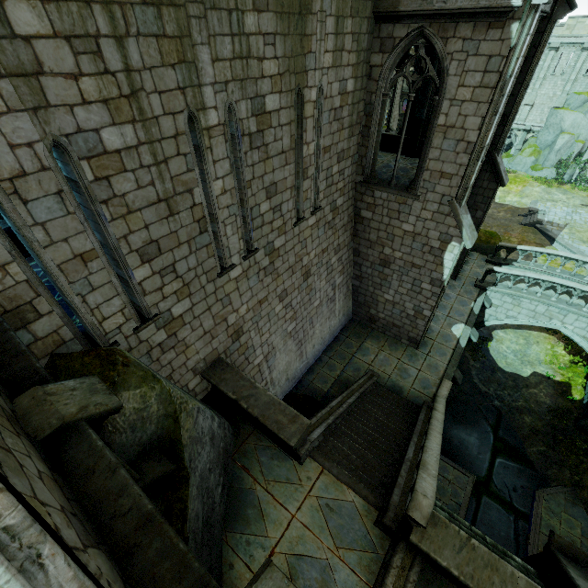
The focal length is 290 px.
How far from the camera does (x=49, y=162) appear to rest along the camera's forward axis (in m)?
3.94

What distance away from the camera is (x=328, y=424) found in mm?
8367

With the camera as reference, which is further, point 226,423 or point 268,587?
point 226,423

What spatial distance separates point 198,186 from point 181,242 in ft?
3.93

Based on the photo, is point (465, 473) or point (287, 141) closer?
point (287, 141)

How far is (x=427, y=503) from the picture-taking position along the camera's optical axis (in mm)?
5348

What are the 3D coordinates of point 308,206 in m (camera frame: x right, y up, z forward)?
(0.46, 2.86, 9.59)

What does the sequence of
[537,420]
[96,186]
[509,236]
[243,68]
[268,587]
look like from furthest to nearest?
[509,236] > [537,420] > [243,68] > [96,186] > [268,587]

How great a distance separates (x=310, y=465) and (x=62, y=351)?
5.78 metres

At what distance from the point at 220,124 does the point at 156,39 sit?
5.29 feet

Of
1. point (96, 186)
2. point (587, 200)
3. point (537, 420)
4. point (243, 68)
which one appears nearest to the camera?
point (96, 186)

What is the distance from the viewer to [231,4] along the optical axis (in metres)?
5.04

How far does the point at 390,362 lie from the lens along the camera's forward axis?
1393 centimetres

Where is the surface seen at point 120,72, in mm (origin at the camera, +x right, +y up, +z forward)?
(-2471, 3166, 4195)

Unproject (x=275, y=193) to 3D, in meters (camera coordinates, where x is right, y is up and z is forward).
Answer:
(-0.51, 2.73, 7.98)

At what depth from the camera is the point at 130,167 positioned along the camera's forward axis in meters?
4.81

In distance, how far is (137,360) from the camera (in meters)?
4.95

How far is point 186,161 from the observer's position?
219 inches

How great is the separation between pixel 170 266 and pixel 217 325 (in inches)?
93.1

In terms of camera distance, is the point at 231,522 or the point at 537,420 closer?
the point at 231,522

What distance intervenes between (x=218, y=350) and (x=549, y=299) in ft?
58.1

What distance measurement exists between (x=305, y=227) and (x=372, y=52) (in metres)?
5.58

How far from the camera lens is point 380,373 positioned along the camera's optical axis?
44.3 ft
